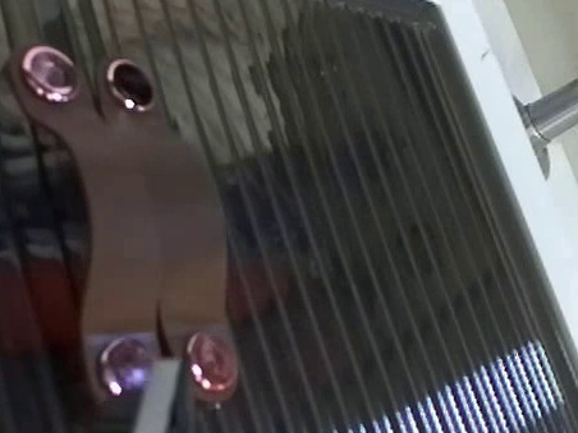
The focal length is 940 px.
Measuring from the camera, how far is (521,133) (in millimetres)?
396

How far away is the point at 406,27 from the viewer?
1.254 ft

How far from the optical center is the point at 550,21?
55.11 inches

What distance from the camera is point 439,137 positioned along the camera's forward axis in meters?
0.370
